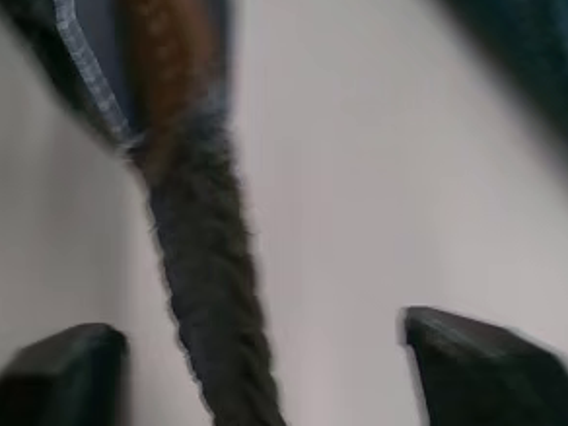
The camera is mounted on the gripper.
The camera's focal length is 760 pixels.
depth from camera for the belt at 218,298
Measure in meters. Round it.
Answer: 0.08 meters
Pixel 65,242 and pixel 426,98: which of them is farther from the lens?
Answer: pixel 426,98
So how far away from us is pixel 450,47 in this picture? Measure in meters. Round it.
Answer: 0.21 meters
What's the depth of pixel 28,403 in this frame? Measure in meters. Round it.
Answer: 0.07 meters
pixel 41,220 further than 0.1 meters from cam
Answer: yes
